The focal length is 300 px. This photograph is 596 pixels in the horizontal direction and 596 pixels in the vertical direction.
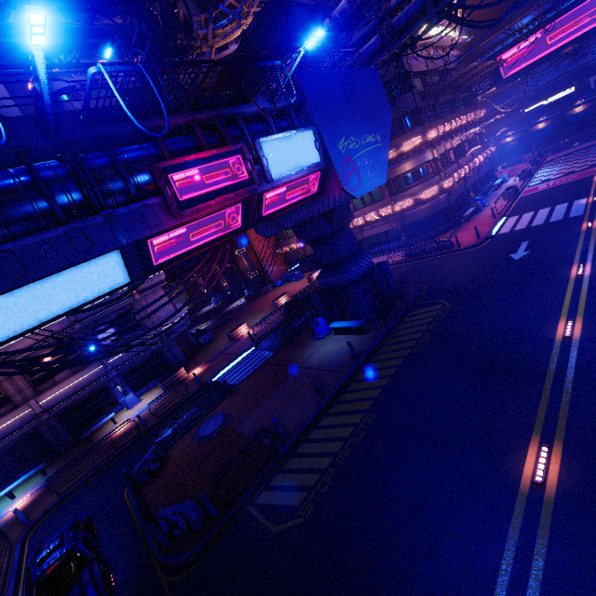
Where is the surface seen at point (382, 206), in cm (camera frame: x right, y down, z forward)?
(873, -950, 3086)

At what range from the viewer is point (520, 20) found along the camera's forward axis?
32.0 metres

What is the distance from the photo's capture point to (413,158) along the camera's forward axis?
91.4 feet

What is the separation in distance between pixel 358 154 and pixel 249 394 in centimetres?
1465

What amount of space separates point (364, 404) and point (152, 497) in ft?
33.2

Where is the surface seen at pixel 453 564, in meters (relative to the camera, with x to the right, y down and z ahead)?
(3.43, 5.86, 6.55)

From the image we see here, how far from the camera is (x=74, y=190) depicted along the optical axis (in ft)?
26.3

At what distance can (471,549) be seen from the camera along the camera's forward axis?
261 inches

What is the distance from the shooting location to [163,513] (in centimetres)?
1052

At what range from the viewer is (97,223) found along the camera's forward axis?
8.15 meters

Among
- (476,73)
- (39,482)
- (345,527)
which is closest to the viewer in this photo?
(345,527)

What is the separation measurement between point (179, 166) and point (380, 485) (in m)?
11.5

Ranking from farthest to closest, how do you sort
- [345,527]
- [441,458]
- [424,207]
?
[424,207] → [441,458] → [345,527]

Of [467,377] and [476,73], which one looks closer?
[467,377]

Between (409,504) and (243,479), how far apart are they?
5.96 metres

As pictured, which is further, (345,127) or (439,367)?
(345,127)

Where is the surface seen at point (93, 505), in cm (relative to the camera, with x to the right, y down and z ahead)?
(-1024, 1038, 1492)

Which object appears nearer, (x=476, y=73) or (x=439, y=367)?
(x=439, y=367)

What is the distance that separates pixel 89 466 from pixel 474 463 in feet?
67.6

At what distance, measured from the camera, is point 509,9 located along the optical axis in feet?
48.2

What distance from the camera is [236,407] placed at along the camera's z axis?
1692 centimetres

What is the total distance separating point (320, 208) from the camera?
1658 centimetres

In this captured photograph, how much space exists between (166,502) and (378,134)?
20.9 metres
